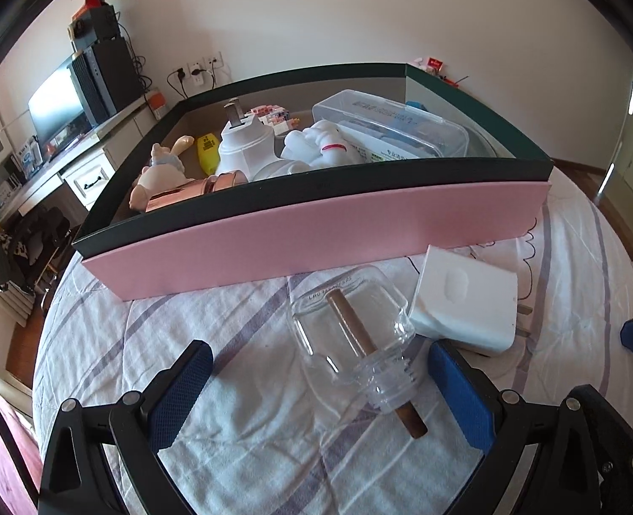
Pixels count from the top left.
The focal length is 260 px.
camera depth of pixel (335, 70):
0.24 metres.
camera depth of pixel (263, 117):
0.22 metres.
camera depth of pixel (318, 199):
0.10 metres.
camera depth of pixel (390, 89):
0.26 metres.
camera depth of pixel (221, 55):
0.87 metres.
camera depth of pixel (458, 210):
0.11 metres.
